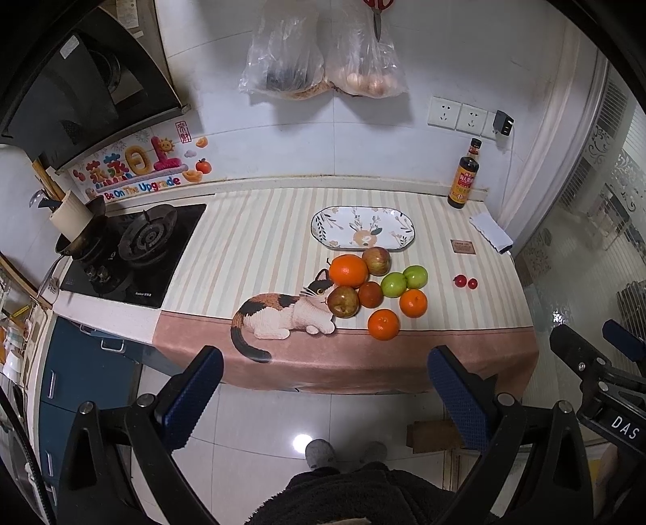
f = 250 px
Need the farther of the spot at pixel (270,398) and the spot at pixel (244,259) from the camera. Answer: spot at pixel (270,398)
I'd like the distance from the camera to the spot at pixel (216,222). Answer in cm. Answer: 70.9
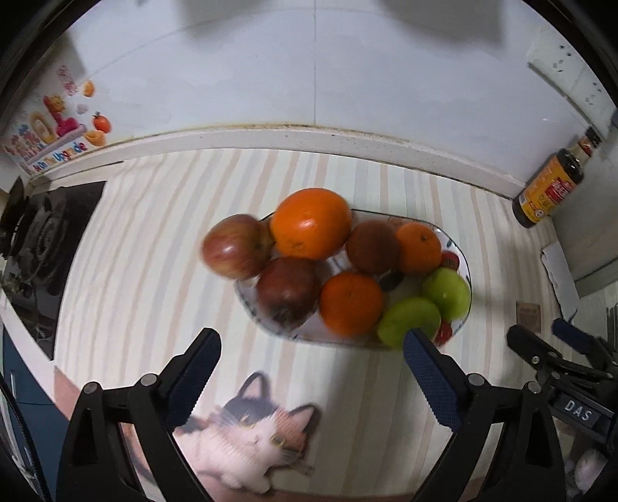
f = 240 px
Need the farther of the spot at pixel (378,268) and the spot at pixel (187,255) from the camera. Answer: spot at pixel (187,255)
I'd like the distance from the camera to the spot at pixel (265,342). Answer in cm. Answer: 24.7
